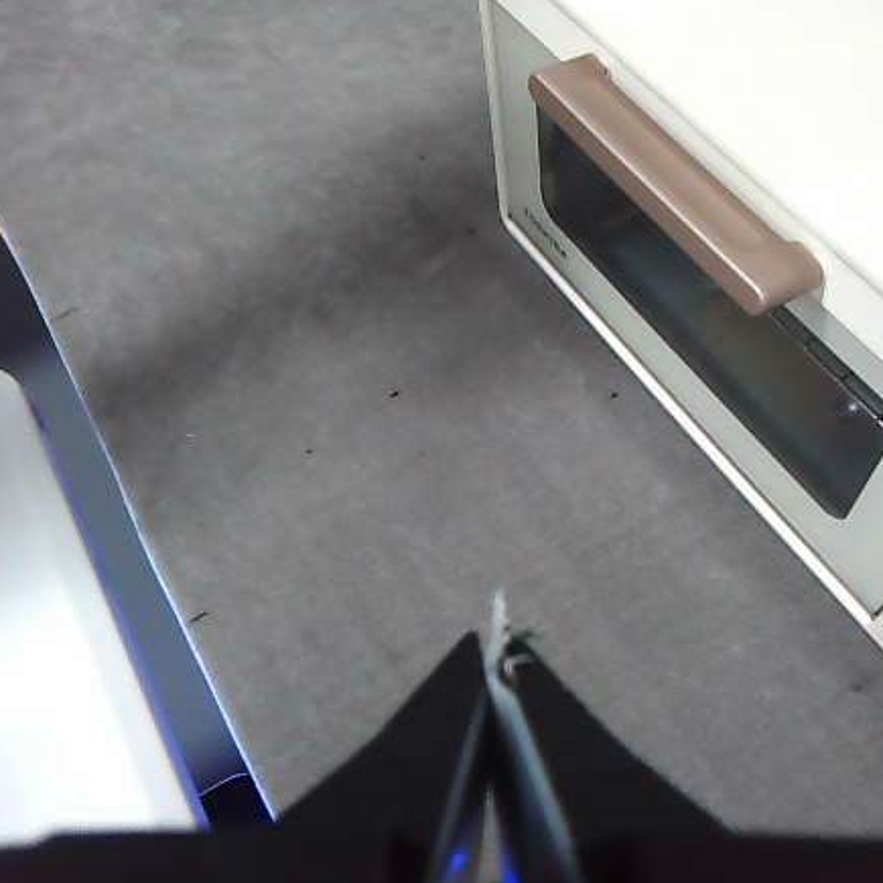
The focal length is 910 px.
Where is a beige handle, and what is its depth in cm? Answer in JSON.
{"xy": [674, 185], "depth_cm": 31.2}
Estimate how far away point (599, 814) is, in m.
0.08
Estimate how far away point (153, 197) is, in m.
0.59
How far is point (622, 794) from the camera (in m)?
0.09
